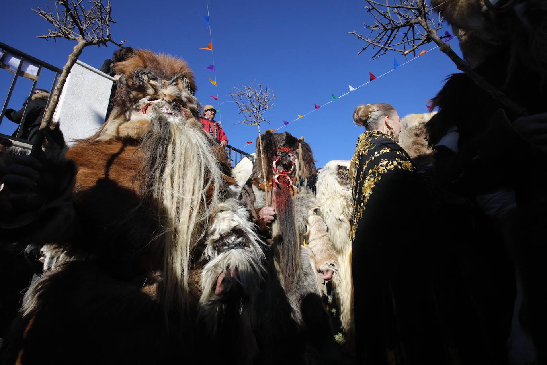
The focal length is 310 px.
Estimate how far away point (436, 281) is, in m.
0.85
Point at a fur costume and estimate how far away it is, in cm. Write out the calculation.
Position in the image: (292, 214)
Edge pixels: (268, 130), (301, 322)
Apparent size = √((301 − 268)² + (322 − 130)²) = 195 px
Real size ≈ 116.8 cm
Distance = focal length × real size ÷ apparent size = 310 × 116.8 ÷ 195 = 185.7 cm
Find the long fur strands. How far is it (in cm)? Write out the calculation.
Position in the image: (178, 196)
Edge pixels: (178, 122), (182, 309)
Apparent size = √((182 − 178)² + (309 − 122)²) = 187 px
Real size ≈ 57.4 cm
Distance = focal length × real size ÷ apparent size = 310 × 57.4 ÷ 187 = 95.2 cm
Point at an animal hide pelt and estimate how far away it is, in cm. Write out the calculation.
Position in the image: (338, 230)
Edge pixels: (332, 161), (350, 337)
Apparent size = √((350 − 332)² + (337 − 161)²) = 177 px
Real size ≈ 122.7 cm
Distance = focal length × real size ÷ apparent size = 310 × 122.7 ÷ 177 = 214.9 cm
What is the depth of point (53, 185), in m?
0.74
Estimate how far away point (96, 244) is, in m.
0.88
